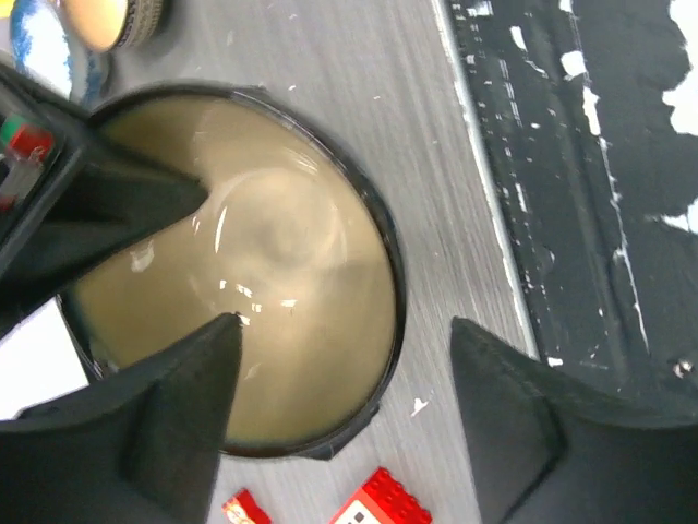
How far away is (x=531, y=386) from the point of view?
3.33 inches

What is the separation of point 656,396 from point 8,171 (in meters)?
0.316

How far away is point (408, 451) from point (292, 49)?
337 millimetres

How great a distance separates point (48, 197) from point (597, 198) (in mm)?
257

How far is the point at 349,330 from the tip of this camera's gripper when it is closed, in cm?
2.1

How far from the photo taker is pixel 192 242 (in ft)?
0.622

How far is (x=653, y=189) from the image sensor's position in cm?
24.2

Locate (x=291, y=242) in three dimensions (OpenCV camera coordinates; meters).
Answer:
(-0.022, -0.007, 0.184)

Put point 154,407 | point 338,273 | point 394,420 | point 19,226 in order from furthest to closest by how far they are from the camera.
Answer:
point 394,420 → point 338,273 → point 19,226 → point 154,407

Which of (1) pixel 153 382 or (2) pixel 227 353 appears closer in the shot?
(1) pixel 153 382

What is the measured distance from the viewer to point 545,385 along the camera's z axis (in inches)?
3.38

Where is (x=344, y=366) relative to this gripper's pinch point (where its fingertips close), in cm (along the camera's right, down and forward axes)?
(0.0, 1.8, 1.7)

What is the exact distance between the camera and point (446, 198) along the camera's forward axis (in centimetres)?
31.5

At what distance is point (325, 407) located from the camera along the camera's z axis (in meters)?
0.163

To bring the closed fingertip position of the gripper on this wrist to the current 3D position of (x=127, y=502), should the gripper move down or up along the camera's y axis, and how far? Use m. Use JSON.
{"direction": "down", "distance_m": 0.018}

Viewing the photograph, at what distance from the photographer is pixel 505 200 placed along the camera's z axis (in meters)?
0.291

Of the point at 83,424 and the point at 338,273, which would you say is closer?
the point at 83,424

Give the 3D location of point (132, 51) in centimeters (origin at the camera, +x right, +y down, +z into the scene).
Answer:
(-21.5, -20.8, 46.7)

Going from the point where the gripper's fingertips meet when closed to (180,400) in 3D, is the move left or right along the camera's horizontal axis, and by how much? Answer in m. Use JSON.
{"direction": "left", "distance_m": 0.032}

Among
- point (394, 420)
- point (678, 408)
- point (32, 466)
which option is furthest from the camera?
point (394, 420)

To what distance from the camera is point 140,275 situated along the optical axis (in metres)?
0.183

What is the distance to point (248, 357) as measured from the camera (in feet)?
0.624

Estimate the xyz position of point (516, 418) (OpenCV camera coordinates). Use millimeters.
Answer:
(31, 29, 86)

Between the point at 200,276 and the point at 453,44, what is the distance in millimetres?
206

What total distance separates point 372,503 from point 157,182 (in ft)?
1.134

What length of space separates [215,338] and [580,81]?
234mm

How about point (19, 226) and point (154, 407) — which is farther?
point (19, 226)
